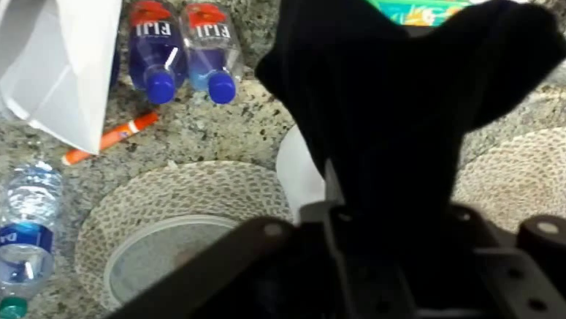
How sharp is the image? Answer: Somewhat blurry and soft
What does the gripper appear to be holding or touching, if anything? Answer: A black, cloth-like item
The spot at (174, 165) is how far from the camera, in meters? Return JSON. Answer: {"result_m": 0.722}
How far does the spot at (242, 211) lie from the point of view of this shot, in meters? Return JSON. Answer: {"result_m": 0.800}
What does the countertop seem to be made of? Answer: It looks like speckled stone, such as granite.
